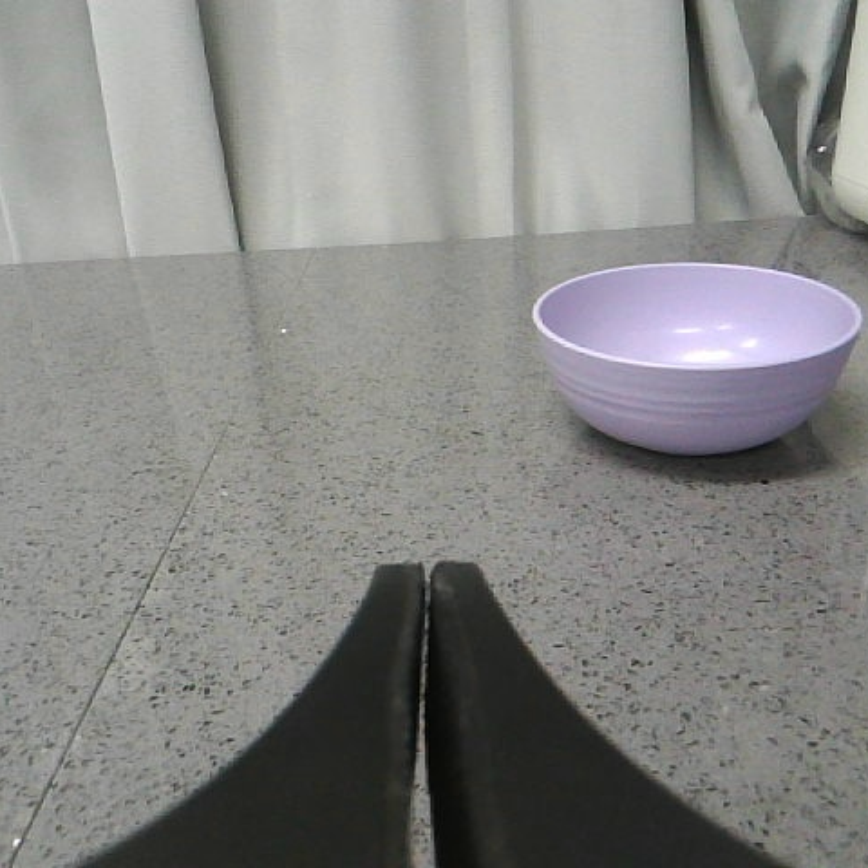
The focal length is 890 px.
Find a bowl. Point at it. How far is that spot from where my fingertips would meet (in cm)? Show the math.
Where the fingertips would meet: pixel (429, 625), depth ~ 12.0 cm
Bowl: pixel (650, 384), depth ~ 35.5 cm
Ahead = object depth - fingertip depth = 35.5 - 12.0 = 23.5 cm
Right of the fingertips ~ 8.8 cm
Down from the fingertips ~ -3.7 cm
Straight-line distance = sqrt(ahead**2 + right**2 + down**2) = sqrt(23.5**2 + 8.8**2 + (-3.7)**2) = 25.4 cm
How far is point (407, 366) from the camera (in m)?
0.493
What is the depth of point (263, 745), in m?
0.075
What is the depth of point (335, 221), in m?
0.756
